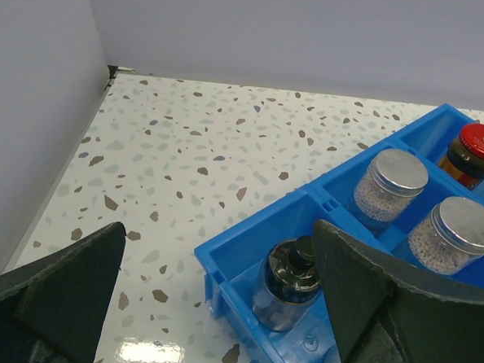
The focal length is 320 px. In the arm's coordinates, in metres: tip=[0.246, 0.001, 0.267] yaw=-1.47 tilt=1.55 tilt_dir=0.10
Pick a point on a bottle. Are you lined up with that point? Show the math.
Bottle: pixel (288, 288)
Going straight down, the gripper lands at: (211, 350)
Gap right in the image: about 0.066 m
Gap up in the image: about 0.028 m
Image right, in the arm's axes = (cos(yaw), sin(yaw)) = (cos(-1.47), sin(-1.47)) = (0.101, -0.995)
Image up, in the arm's axes = (-sin(yaw), cos(yaw)) = (0.995, 0.101)
Move = gap right * image right + gap up * image up = 0.066 * (0.101, -0.995) + 0.028 * (0.995, 0.101) = (0.035, -0.063) m
Target = tip + move = (0.246, 0.001) + (0.035, -0.063) = (0.281, -0.062) m
Length of the move = sqrt(0.035^2 + (-0.063)^2) = 0.072 m
Lined up (within 0.02 m)? 0.072 >= 0.02, so no
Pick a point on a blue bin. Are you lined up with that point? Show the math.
Blue bin: pixel (230, 258)
Going straight down, the gripper lands at: (211, 350)
Gap right in the image: about 0.016 m
Gap up in the image: about 0.076 m
Image right, in the arm's axes = (cos(yaw), sin(yaw)) = (cos(-1.47), sin(-1.47)) = (0.101, -0.995)
Image up, in the arm's axes = (-sin(yaw), cos(yaw)) = (0.995, 0.101)
Move = gap right * image right + gap up * image up = 0.016 * (0.101, -0.995) + 0.076 * (0.995, 0.101) = (0.077, -0.008) m
Target = tip + move = (0.246, 0.001) + (0.077, -0.008) = (0.323, -0.007) m
Length of the move = sqrt(0.077^2 + (-0.008)^2) = 0.077 m
Lined up (within 0.02 m)? 0.077 >= 0.02, so no
